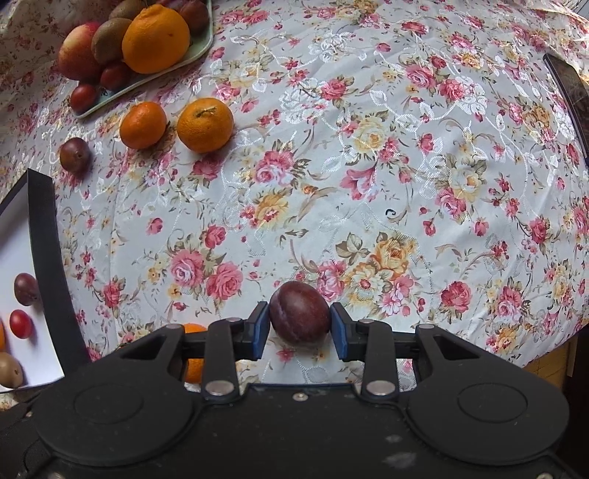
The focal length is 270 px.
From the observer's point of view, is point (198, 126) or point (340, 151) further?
point (340, 151)

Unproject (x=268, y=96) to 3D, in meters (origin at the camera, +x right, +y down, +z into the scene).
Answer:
(-0.027, -0.115, 0.196)

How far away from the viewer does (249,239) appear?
7.23 inches

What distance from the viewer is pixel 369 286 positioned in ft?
0.578

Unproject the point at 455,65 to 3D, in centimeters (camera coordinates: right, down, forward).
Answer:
(14.4, -16.5, 18.9)

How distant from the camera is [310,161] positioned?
0.187 metres

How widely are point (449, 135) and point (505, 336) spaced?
0.546 ft

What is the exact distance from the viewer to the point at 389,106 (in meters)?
0.188

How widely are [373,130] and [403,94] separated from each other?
4.7 cm

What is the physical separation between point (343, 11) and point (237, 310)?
11.60 inches

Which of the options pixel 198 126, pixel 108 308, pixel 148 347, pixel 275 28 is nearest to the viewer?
pixel 148 347

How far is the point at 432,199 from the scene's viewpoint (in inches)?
7.05

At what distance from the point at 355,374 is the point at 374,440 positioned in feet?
0.419

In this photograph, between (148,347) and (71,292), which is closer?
(148,347)

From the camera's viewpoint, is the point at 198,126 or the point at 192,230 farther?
the point at 192,230

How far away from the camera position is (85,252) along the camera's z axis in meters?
0.192

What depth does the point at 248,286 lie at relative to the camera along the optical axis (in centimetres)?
18.0

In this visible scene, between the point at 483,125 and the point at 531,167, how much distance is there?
0.197ft

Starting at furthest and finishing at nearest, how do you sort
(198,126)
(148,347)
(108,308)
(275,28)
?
(275,28) > (108,308) > (198,126) > (148,347)

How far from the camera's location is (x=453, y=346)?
0.241 ft

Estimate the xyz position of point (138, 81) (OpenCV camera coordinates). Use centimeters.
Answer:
(-15.9, -15.4, 19.7)

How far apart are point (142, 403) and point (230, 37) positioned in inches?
11.05

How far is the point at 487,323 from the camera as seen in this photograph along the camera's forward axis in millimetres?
167
